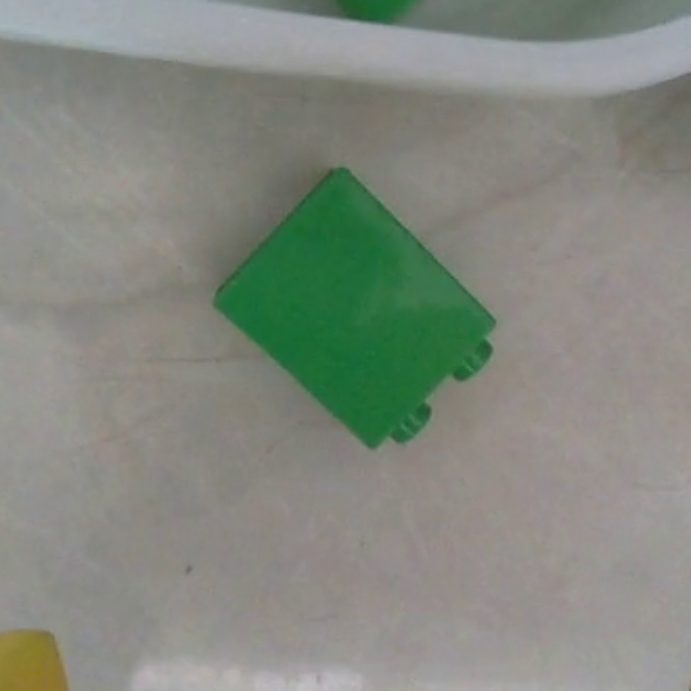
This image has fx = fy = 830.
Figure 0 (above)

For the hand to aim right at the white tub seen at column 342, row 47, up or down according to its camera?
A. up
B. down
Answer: A
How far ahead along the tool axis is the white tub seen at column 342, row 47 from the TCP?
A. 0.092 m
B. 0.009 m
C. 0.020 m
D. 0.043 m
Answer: C
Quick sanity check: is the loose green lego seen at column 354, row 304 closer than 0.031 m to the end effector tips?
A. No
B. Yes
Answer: A
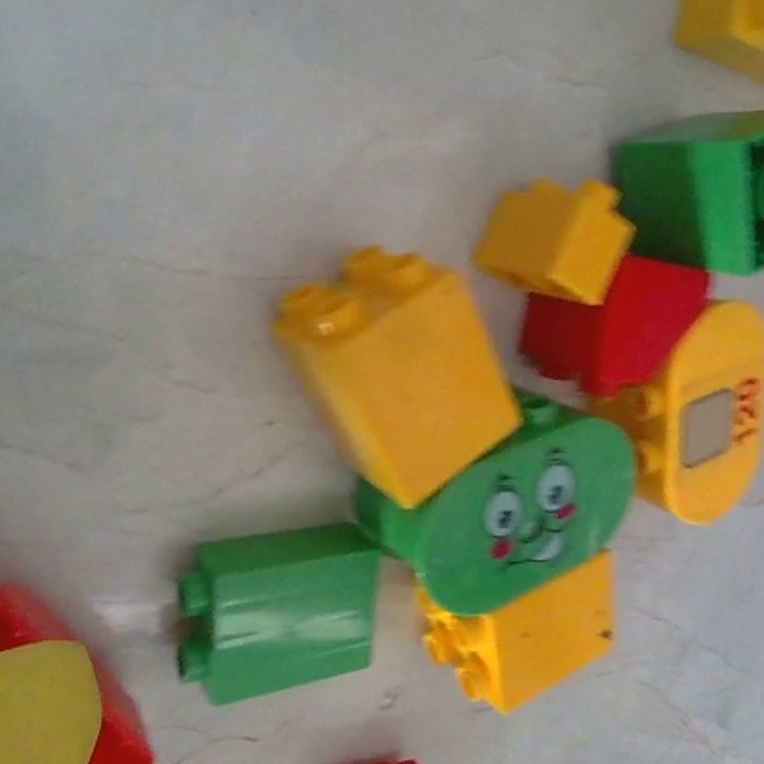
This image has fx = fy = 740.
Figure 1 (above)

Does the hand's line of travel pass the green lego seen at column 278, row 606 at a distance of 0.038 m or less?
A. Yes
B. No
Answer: B
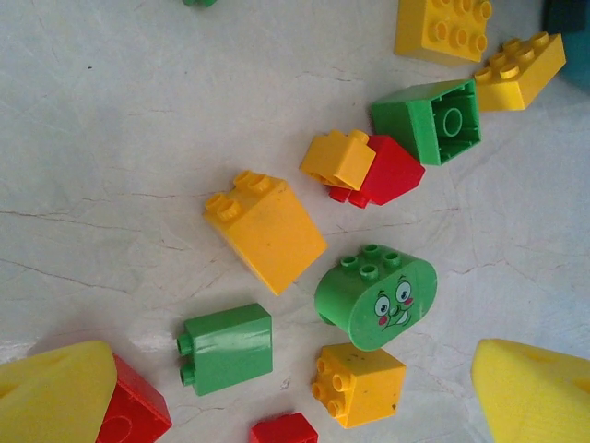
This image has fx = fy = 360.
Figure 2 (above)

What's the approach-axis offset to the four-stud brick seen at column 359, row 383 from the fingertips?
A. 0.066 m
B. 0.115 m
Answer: A
